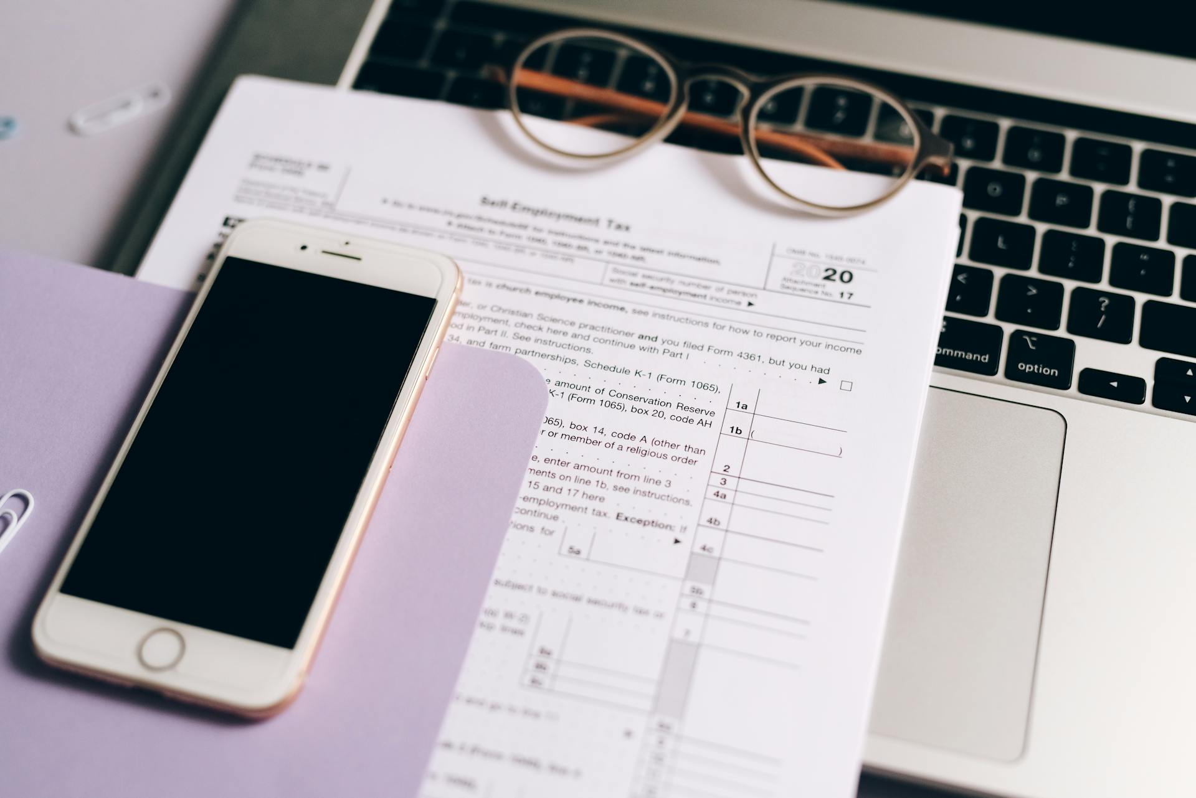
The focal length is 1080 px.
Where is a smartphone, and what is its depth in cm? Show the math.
Position in the image: (253, 469)
Edge pixels: (134, 683), (374, 243)
Size in the image = √((374 − 134)² + (683 − 243)²) = 501 px
True size ≈ 12.3 cm
Depth = focal length × true size / size in the image = 1080 × 12.3 / 501 = 26.5 cm
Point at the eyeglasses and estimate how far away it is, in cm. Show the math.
Position in the image: (704, 103)
Edge pixels: (511, 74), (949, 160)
Size in the image = √((949 − 511)² + (160 − 74)²) = 446 px
True size ≈ 13.4 cm
Depth = focal length × true size / size in the image = 1080 × 13.4 / 446 = 32.4 cm
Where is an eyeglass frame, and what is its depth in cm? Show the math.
Position in the image: (747, 110)
Edge pixels: (511, 67), (952, 153)
Size in the image = √((952 − 511)² + (153 − 67)²) = 449 px
True size ≈ 13.0 cm
Depth = focal length × true size / size in the image = 1080 × 13.0 / 449 = 31.3 cm
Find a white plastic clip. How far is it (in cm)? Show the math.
Position in the image: (119, 109)
Edge pixels: (71, 128), (169, 89)
Size in the image = √((169 − 71)² + (128 − 89)²) = 105 px
True size ≈ 3.4 cm
Depth = focal length × true size / size in the image = 1080 × 3.4 / 105 = 35.0 cm
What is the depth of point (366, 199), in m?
0.305
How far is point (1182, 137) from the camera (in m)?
0.317
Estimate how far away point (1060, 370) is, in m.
0.291
